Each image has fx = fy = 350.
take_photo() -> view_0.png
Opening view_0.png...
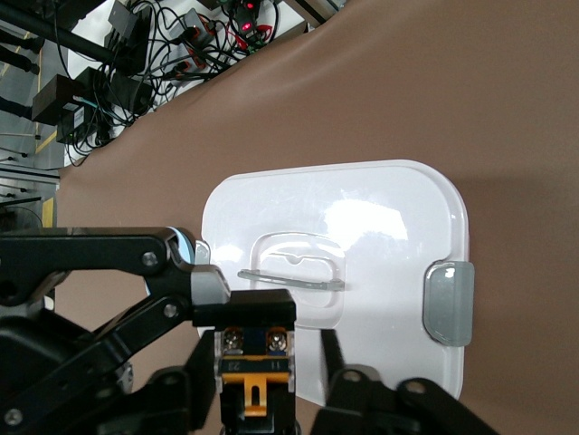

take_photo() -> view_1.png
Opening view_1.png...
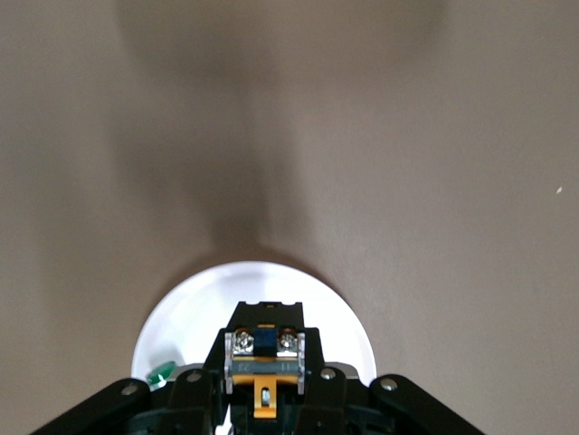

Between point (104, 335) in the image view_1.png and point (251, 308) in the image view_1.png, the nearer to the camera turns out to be point (251, 308) in the image view_1.png.
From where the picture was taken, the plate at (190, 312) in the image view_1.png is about 26.9 centimeters away.
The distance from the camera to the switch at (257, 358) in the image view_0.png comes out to 13.3 centimeters.
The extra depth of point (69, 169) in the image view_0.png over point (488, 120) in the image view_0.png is 80.5 centimeters.
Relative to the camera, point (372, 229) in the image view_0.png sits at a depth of 31.7 centimeters.
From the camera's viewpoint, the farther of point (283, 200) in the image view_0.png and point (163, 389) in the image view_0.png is point (283, 200) in the image view_0.png.
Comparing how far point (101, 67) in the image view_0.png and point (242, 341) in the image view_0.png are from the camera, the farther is point (101, 67) in the image view_0.png.
